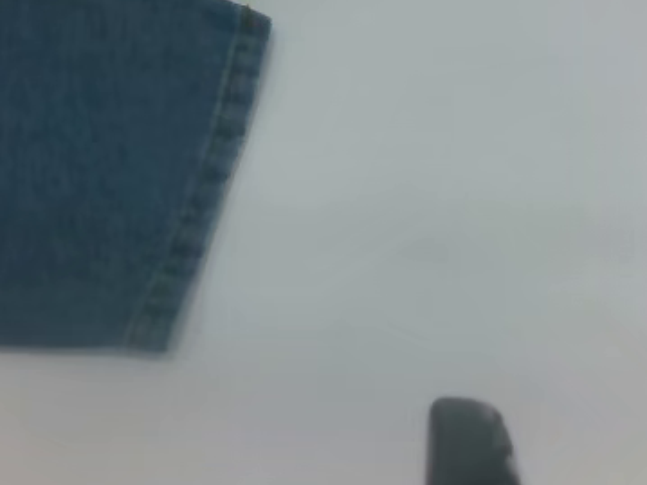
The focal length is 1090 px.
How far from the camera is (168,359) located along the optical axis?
1.442 ft

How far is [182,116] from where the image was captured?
1.608 ft

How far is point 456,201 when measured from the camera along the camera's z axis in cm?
47.4

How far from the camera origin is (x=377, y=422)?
427 mm

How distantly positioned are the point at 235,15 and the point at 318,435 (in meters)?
0.206

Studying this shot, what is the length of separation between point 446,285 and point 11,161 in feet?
0.646

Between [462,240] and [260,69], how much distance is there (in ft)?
0.409

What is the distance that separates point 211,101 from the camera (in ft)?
1.620

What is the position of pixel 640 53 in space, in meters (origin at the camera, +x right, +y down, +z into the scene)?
(0.148, -0.089, 0.513)

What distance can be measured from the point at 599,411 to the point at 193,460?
0.512ft

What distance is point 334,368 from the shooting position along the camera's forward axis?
437 mm

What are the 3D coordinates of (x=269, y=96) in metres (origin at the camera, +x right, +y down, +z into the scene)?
(-0.025, -0.067, 0.501)

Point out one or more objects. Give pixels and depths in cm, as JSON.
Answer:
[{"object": "leg hem", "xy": [200, 192], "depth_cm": 47.4}]

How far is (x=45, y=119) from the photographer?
488 mm

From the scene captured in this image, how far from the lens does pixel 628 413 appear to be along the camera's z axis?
430mm
